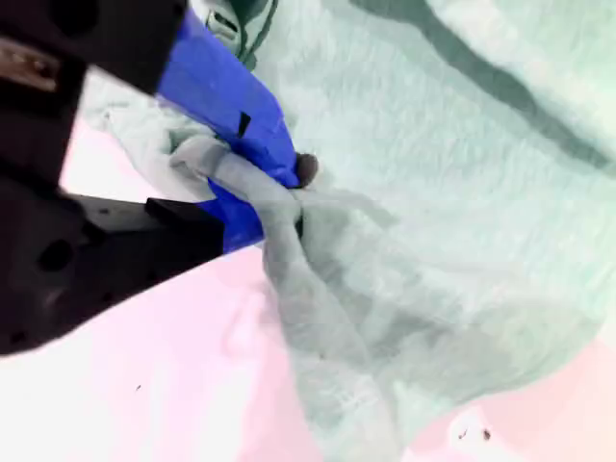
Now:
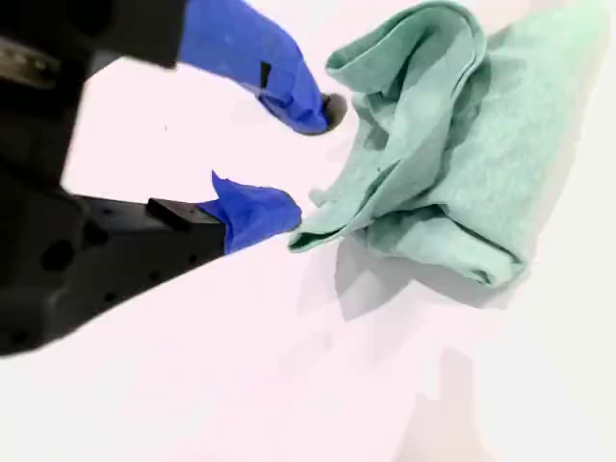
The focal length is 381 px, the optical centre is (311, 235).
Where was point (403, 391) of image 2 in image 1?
[247, 277]
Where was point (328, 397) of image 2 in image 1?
[184, 275]
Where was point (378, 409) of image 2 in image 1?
[225, 291]
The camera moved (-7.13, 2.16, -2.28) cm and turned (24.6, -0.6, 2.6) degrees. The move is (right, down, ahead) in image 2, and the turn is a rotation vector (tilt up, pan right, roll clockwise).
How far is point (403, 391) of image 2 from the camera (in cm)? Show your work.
Same point in image 1: (247, 277)
Lens distortion: small
Corrected for the turn = (247, 277) rotated by (-24.6, 0.6, -2.6) degrees = (248, 466)
Parallax in x = 248 - 403 = -155 px
Pixels from centre = 248 - 311 = -63 px
Depth = (focal length × move right - pixels from centre × move ahead) / parallax = (381 × (-7.13) - (-63) × (-2.28)) / (-155) = (-2716.53 - 143.64) / (-155) = -2860.17 / (-155) = 18.5 cm
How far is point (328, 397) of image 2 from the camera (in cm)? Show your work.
Same point in image 1: (184, 275)
Lens distortion: small
Corrected for the turn = (184, 275) rotated by (-24.6, 0.6, -2.6) degrees = (175, 467)
Parallax in x = 175 - 328 = -153 px
Pixels from centre = 175 - 311 = -136 px
Depth = (focal length × move right - pixels from centre × move ahead) / parallax = (381 × (-7.13) - (-136) × (-2.28)) / (-153) = (-2716.53 - 310.08) / (-153) = -3026.61 / (-153) = 19.8 cm
